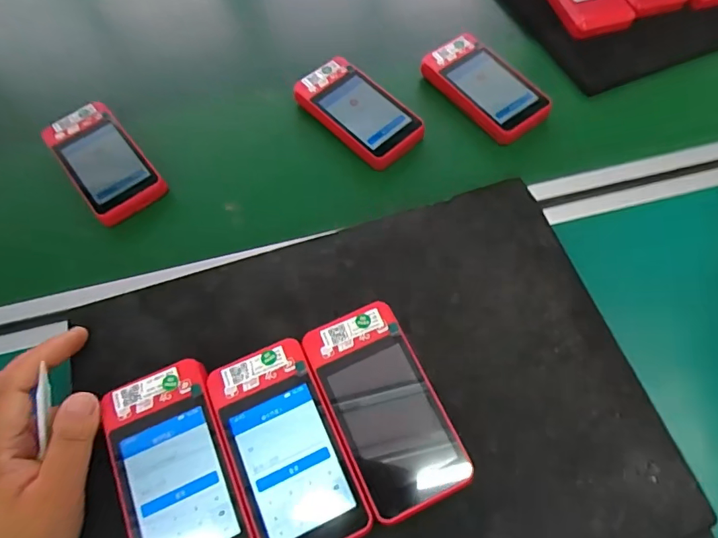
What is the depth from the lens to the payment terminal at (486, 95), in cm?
45.4
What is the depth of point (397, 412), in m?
0.28
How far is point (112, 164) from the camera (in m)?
0.42
